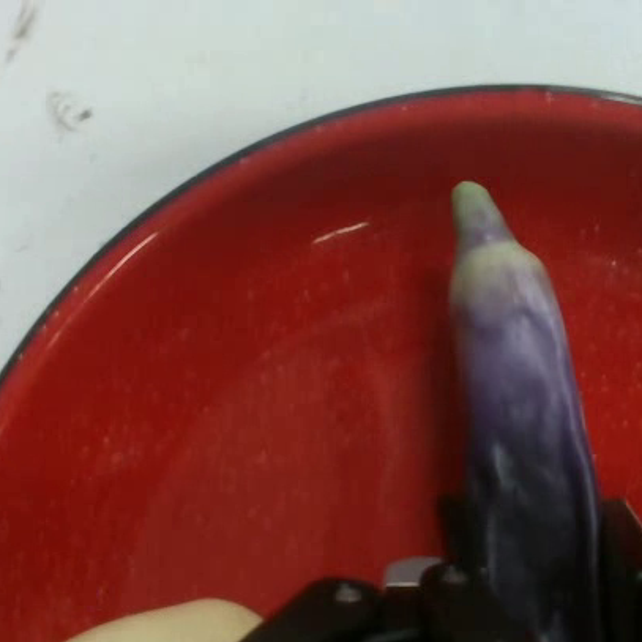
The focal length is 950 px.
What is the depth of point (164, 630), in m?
0.182
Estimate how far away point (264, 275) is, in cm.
24.0
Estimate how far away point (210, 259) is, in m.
0.233
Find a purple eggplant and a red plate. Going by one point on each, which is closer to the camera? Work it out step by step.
Purple eggplant: at (529, 505), depth: about 17.8 cm
Red plate: at (224, 418), depth: about 23.9 cm
Compare the depths: 17.8 < 23.9
Closer to the camera: purple eggplant
